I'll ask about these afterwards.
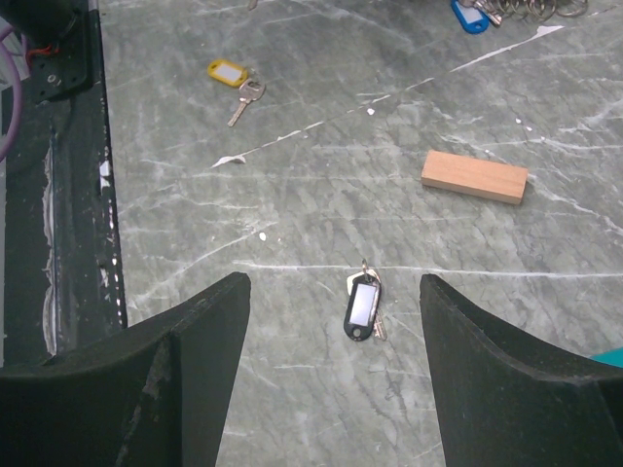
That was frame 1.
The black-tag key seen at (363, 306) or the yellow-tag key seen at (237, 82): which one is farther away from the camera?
the yellow-tag key
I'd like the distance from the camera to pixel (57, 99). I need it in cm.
about 48.4 cm
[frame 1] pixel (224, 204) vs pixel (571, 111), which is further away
pixel (224, 204)
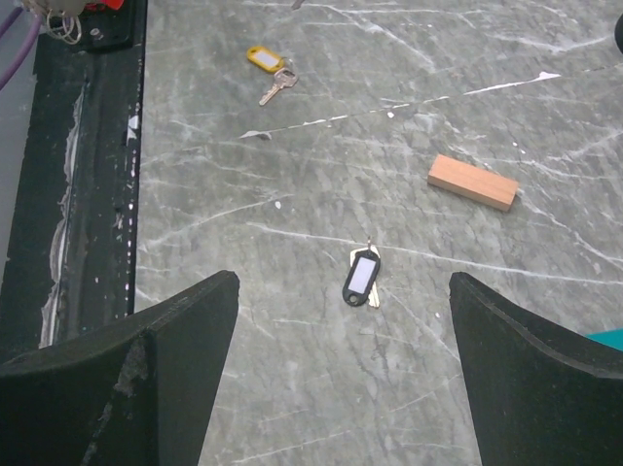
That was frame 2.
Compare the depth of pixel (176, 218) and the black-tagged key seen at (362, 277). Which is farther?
pixel (176, 218)
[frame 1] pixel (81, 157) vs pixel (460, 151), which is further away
pixel (81, 157)
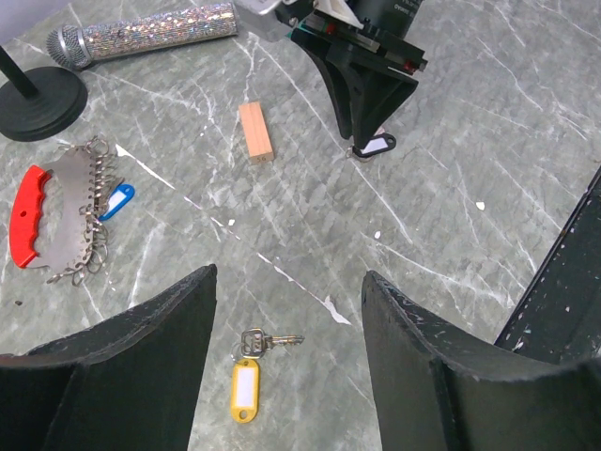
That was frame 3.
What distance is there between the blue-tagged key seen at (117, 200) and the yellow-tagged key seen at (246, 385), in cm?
about 23.4 cm
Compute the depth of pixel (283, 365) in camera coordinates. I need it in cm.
about 33.6 cm
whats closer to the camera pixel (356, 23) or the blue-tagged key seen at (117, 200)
pixel (356, 23)
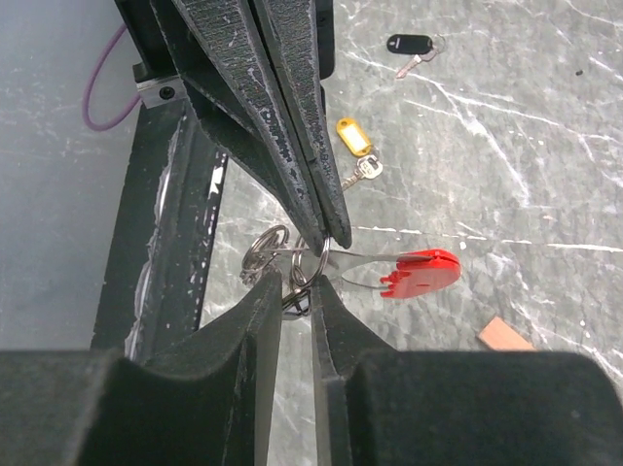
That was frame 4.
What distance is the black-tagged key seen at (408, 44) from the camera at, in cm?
about 45.7 cm
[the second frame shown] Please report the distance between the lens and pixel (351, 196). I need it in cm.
about 38.4 cm
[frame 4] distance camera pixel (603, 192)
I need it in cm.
about 39.2 cm
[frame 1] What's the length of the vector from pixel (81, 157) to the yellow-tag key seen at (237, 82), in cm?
about 17.9 cm
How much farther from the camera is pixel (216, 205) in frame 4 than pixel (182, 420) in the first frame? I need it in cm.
36.8 cm
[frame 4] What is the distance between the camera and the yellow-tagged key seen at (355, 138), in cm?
about 44.3 cm
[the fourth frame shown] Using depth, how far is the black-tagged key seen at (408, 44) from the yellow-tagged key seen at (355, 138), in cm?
about 12.2 cm
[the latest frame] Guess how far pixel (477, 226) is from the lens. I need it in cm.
about 40.7 cm
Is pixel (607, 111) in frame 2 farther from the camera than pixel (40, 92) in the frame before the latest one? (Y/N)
N
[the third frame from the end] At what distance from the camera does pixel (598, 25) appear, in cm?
about 41.4 cm
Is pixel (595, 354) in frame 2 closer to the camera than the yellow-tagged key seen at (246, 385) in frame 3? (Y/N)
Y
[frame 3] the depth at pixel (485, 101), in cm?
about 45.4 cm
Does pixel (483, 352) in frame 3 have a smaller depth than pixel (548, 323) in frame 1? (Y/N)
Y
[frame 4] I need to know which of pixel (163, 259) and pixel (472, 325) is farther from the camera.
pixel (163, 259)
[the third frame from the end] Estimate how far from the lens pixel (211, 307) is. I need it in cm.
about 12.8 cm
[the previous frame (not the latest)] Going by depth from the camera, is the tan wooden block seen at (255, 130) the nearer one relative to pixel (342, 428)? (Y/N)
N
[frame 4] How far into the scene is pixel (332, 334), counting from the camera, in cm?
about 9.0 cm
